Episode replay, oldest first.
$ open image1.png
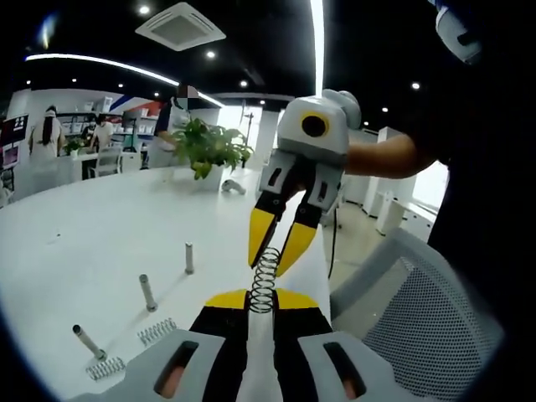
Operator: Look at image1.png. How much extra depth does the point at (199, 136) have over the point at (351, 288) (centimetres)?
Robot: 43.8
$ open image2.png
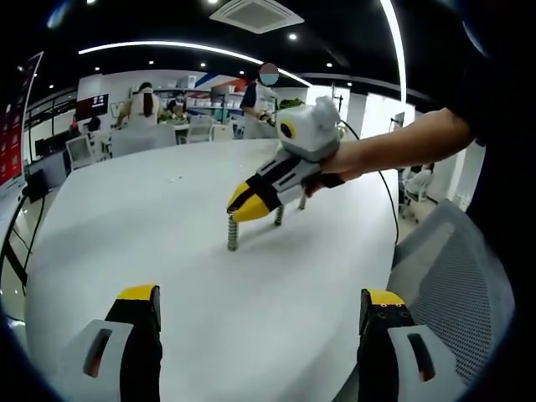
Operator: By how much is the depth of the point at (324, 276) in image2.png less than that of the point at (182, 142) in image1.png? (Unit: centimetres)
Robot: 47.0
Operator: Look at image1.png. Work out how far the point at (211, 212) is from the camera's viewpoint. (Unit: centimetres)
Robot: 54.6
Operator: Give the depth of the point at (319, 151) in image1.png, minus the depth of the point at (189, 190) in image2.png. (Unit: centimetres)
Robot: -25.7
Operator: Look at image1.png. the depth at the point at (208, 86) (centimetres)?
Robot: 418.5
